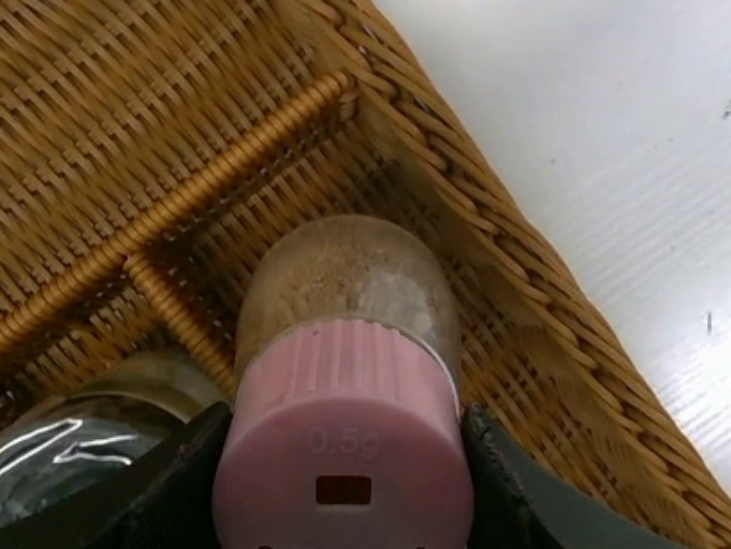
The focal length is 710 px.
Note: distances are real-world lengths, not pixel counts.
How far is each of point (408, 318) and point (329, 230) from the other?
0.118ft

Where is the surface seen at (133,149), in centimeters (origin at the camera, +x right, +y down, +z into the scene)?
(-8.6, -4.6, 26.7)

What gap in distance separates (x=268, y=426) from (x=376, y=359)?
0.86 inches

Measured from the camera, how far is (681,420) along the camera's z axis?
288mm

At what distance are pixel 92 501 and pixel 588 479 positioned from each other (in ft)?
0.76

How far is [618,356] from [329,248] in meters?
0.12

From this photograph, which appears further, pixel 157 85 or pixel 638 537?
pixel 157 85

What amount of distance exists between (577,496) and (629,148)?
0.721ft

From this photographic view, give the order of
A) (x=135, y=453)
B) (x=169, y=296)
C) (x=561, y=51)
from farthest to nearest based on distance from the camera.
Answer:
(x=561, y=51) → (x=169, y=296) → (x=135, y=453)

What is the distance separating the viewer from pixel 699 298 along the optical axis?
0.940ft

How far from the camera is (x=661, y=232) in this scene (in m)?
0.28

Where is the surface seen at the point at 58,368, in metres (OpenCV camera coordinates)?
(-0.117, 0.036, 0.267)

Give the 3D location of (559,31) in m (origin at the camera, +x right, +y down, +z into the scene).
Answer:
(0.076, -0.094, 0.281)

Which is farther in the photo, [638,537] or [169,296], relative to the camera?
[169,296]

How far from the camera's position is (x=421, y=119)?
218mm

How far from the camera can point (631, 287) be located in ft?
0.94

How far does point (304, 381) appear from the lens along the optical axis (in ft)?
0.38

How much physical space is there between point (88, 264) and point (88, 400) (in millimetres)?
58

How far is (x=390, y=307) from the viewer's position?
0.462ft

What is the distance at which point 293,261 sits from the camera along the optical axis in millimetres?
157

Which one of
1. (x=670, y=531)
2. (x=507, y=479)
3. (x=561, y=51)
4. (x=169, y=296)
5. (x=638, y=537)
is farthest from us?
(x=561, y=51)

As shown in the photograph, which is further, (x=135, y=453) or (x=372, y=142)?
(x=372, y=142)

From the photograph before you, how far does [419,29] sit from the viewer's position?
278mm
